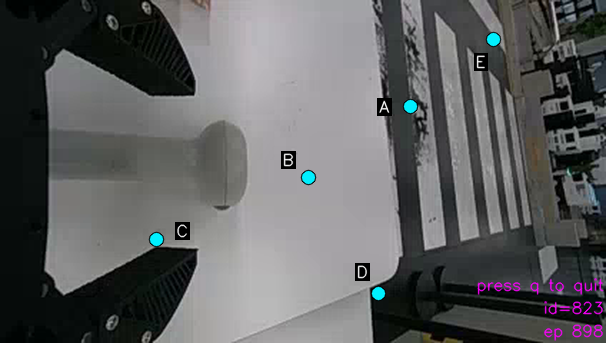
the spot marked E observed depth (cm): 494
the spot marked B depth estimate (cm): 38
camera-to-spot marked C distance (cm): 24
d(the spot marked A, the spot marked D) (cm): 141
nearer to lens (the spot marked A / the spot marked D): spot marked D
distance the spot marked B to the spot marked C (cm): 18
